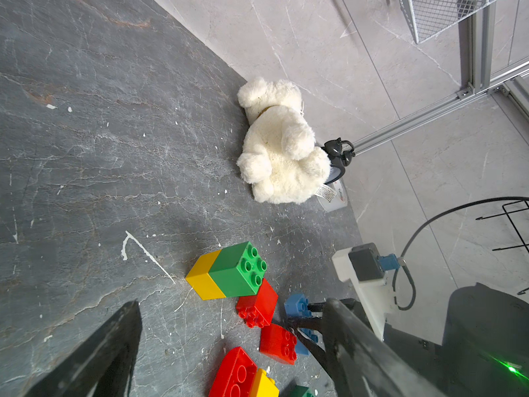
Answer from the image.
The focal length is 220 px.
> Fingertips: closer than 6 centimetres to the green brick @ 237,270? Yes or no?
no
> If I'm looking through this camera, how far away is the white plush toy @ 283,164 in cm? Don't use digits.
thirty-six centimetres
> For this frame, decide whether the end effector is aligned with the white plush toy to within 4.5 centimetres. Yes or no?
no
